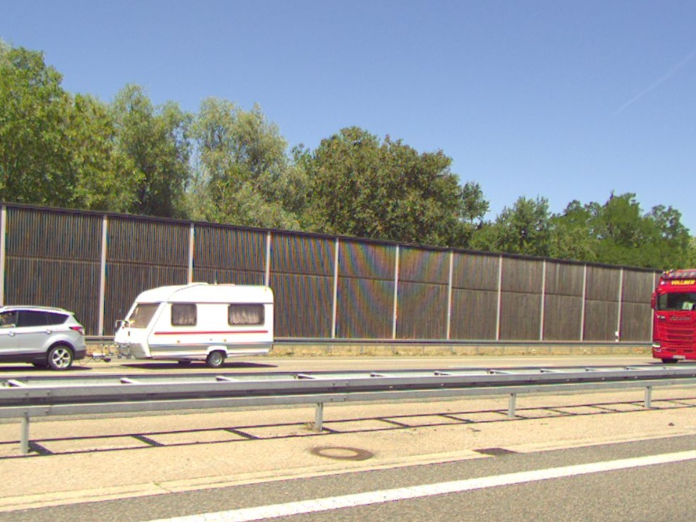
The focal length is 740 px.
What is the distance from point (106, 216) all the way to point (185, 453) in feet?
75.1

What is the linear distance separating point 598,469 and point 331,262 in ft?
93.1

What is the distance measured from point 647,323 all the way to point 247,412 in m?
49.5

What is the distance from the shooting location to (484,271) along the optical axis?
4344cm

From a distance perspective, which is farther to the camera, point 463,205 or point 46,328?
point 463,205

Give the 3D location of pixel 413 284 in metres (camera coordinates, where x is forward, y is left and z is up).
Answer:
(39.86, -3.25, -1.21)

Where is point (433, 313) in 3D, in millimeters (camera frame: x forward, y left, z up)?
(40842, -4371, -2695)

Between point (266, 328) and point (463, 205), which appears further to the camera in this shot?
point (463, 205)

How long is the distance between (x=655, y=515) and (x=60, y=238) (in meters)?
25.0

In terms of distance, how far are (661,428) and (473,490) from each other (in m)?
5.53

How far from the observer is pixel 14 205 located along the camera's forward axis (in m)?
25.9

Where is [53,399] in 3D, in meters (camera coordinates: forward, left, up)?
(7.05, 2.97, -1.34)

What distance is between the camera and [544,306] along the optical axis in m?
47.1

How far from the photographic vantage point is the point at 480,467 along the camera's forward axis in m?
7.66

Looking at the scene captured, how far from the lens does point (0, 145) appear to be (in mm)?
28019

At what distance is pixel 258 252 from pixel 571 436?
2424 cm

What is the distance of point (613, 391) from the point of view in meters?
16.2

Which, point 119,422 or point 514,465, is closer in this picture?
point 514,465

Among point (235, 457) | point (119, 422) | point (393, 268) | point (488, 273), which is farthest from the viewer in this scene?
point (488, 273)

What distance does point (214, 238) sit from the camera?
104 ft

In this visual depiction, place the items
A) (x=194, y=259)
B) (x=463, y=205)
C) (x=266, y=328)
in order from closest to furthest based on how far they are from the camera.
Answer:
(x=266, y=328), (x=194, y=259), (x=463, y=205)

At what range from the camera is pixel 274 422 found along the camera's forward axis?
962 cm

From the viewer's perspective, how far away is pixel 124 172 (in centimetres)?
3429
